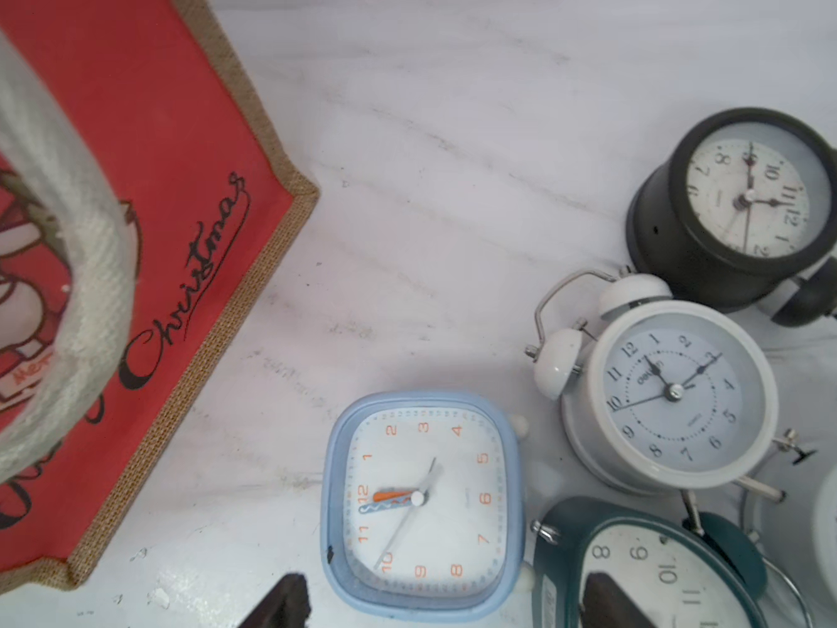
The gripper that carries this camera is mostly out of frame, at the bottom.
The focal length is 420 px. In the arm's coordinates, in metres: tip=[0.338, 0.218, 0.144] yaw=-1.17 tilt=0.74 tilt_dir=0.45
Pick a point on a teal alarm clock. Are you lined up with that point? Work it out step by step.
Teal alarm clock: at (694, 582)
Spot straight below the gripper: (456, 546)
Gap right in the picture ≈ 0.096 m
Gap up in the picture ≈ -0.011 m
Picture right, in the arm's axes = (cos(yaw), sin(yaw)) = (cos(-1.17), sin(-1.17)) = (0.390, -0.921)
Picture up, in the arm's axes = (-sin(yaw), cos(yaw)) = (0.921, 0.390)
Move = gap right × picture right + gap up × picture up = 0.096 × (0.390, -0.921) + (-0.011) × (0.921, 0.390) = (0.027, -0.093) m
Target = tip + move = (0.338, 0.218) + (0.027, -0.093) = (0.365, 0.125) m
Length of the move = √(0.027² + (-0.093)²) = 0.097 m
Lined up (within 0.02 m)? 0.097 ≥ 0.02, so no
